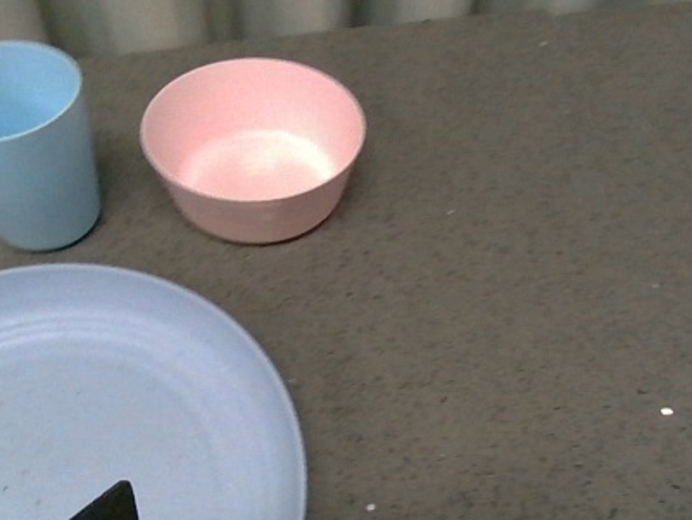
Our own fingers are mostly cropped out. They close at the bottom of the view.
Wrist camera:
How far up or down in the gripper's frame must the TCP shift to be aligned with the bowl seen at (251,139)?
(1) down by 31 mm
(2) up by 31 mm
(1) down by 31 mm

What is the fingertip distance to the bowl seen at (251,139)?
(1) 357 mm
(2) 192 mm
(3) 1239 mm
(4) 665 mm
(1) 357 mm

